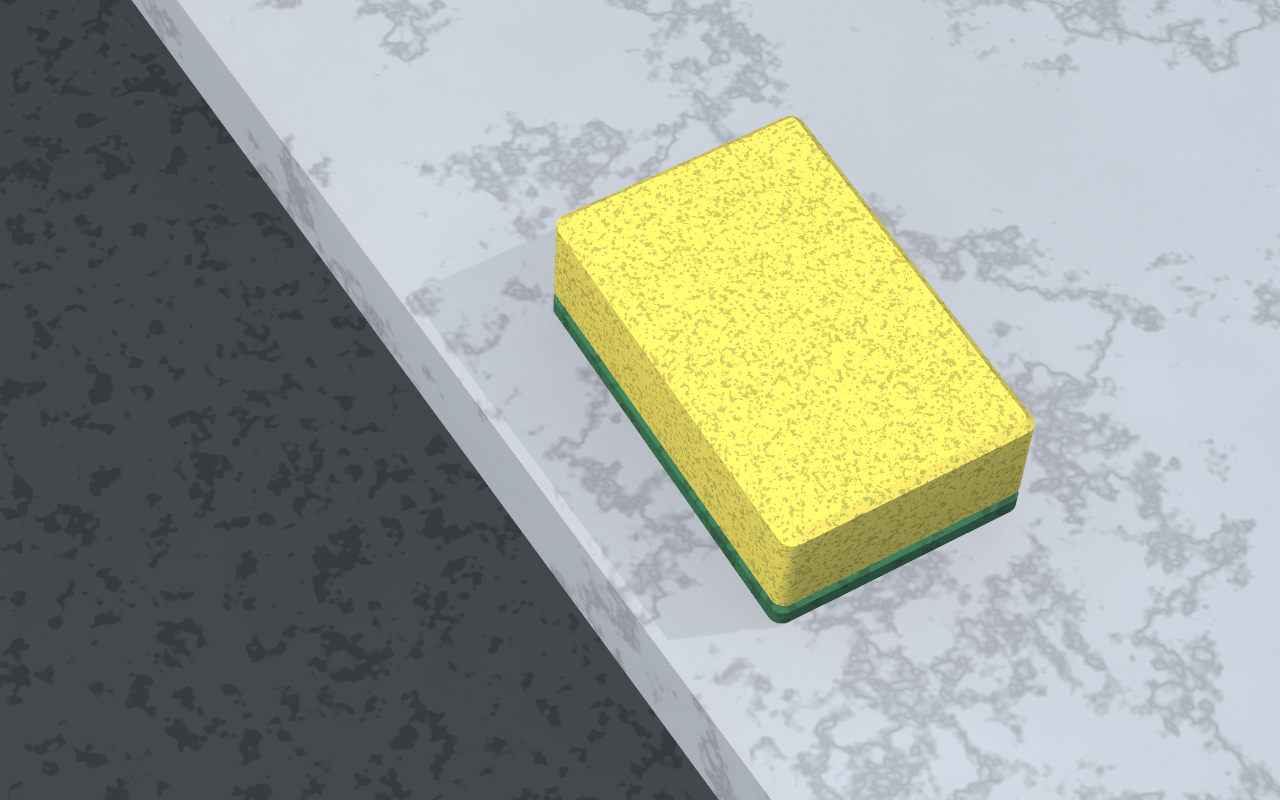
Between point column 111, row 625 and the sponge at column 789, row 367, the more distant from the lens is point column 111, row 625.
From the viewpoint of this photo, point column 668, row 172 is 752 millimetres away.
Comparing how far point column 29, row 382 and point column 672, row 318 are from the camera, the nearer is point column 672, row 318.
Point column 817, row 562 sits 713 millimetres from the camera.
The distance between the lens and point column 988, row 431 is 717 millimetres.
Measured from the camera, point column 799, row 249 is 741 millimetres away.
